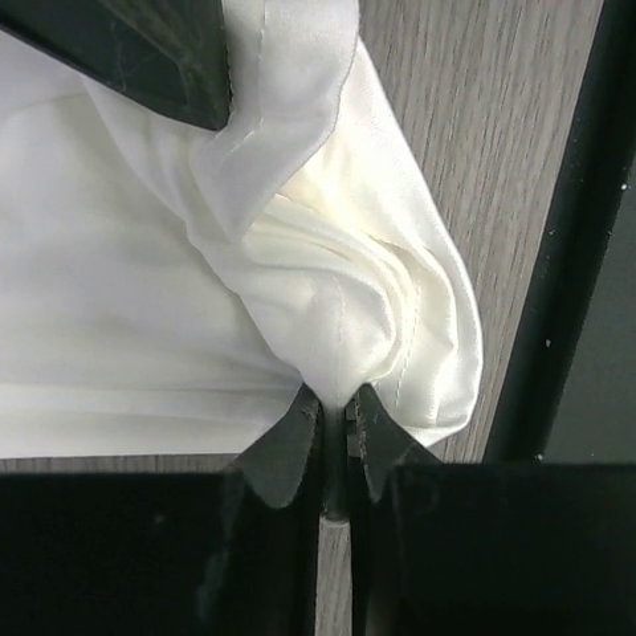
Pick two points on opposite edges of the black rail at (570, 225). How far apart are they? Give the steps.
True size ≈ 1.9 cm
Endpoints: (547, 219), (608, 236)
Apparent size = √((608 - 547)² + (236 - 219)²) = 63 px
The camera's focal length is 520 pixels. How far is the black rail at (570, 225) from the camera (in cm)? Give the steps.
Distance = focal length × true size / apparent size = 520 × 1.9 / 63 = 15.7 cm
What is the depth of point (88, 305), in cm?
13.0
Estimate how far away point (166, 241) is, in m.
0.127
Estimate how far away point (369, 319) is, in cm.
12.5
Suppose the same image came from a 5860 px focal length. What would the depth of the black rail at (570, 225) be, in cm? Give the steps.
Distance = focal length × true size / apparent size = 5860 × 1.9 / 63 = 176.7 cm
